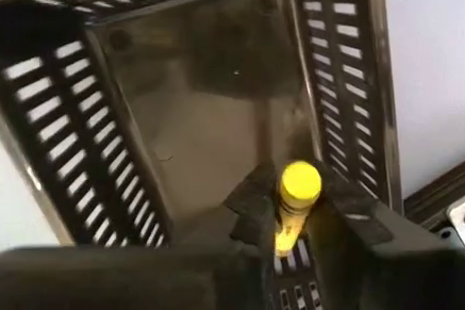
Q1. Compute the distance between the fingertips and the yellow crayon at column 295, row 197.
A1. 32 mm away.

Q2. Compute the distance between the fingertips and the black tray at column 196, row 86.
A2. 64 mm away.

